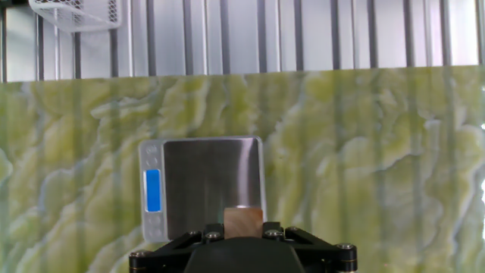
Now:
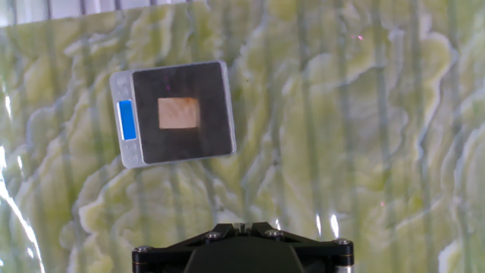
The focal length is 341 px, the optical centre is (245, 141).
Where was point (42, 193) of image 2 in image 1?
[48, 262]
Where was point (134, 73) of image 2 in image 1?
[165, 144]
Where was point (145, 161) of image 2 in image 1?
[169, 237]
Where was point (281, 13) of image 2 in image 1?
[319, 93]
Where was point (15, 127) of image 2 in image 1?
[28, 187]
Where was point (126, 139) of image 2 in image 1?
[149, 211]
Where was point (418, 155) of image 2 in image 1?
[452, 250]
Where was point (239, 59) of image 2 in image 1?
[273, 135]
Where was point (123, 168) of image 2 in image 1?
[142, 241]
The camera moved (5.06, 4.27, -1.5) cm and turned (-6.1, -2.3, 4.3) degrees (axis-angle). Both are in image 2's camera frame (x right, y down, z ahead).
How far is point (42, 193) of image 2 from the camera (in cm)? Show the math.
Match in image 1: (48, 262)
Lens distortion: small
With the camera's turn undone = (48, 262) rotated by (6.1, 2.3, -4.3) degrees = (80, 233)
Parallax in y = 233 - 193 = 40 px
Pixels from centre = 233 - 141 = 92 px
Depth = (focal length × move down - pixels from centre × move ahead) / parallax = (341 × 4.27 - 92 × (-1.5)) / 40 = (1456.07 - (-138)) / 40 = 1594.07 / 40 = 39.9 cm
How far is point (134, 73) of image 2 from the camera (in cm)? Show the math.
Match in image 1: (165, 144)
Lens distortion: small
With the camera's turn undone = (165, 144) rotated by (6.1, 2.3, -4.3) degrees = (178, 113)
Parallax in x = 178 - 134 = 44 px
Pixels from centre = 178 - 245 = -67 px
Depth = (focal length × move right - pixels from centre × move ahead) / parallax = (341 × 5.06 - (-67) × (-1.5)) / 44 = (1725.46 - 100.5) / 44 = 1624.96 / 44 = 36.9 cm
